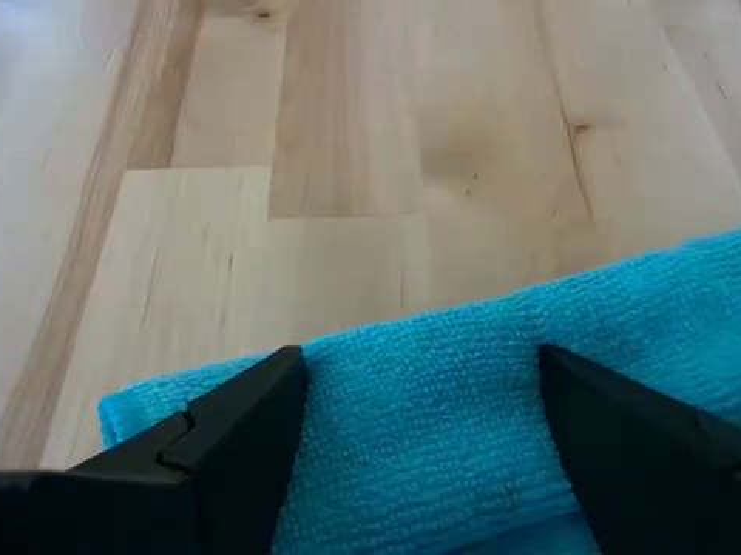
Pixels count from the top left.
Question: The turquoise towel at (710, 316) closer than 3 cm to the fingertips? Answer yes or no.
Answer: No.

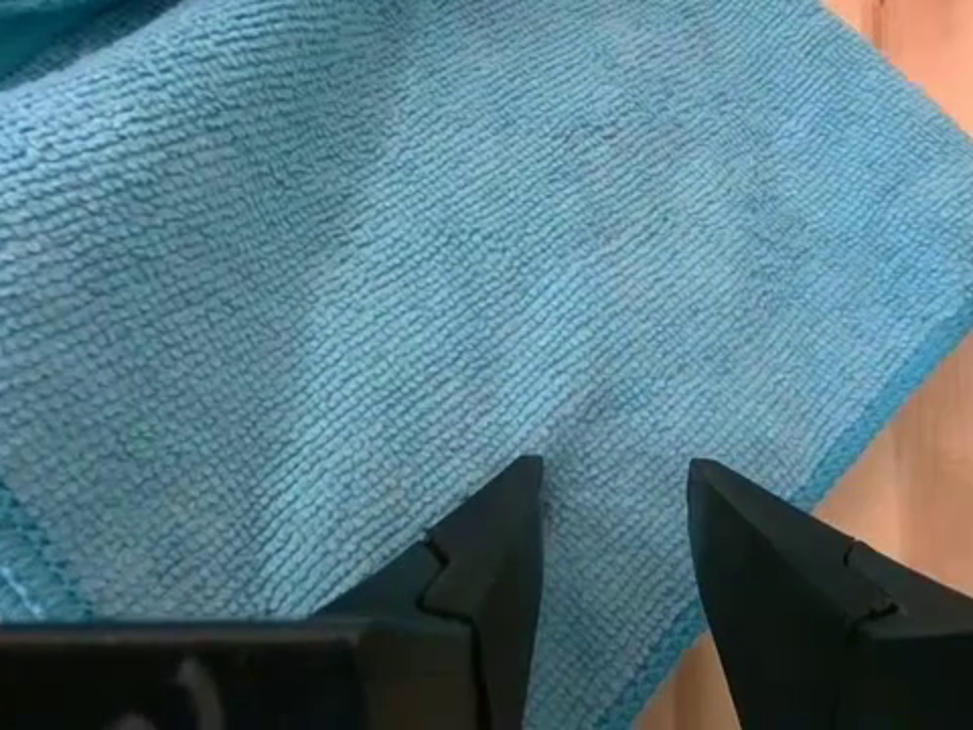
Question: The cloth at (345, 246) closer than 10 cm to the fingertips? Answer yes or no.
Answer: Yes.

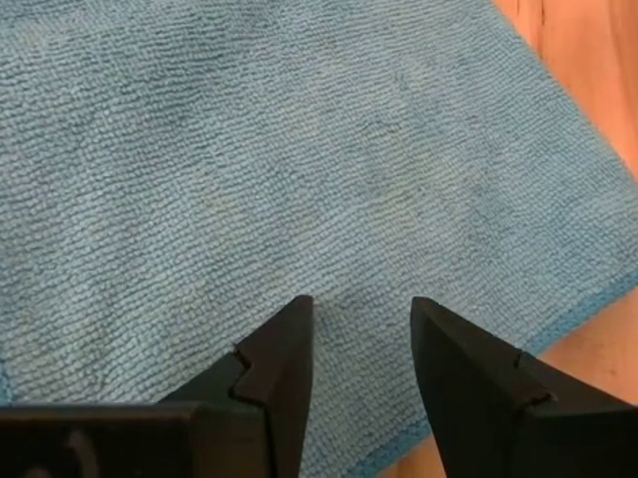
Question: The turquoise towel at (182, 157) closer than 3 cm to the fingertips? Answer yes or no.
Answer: No.

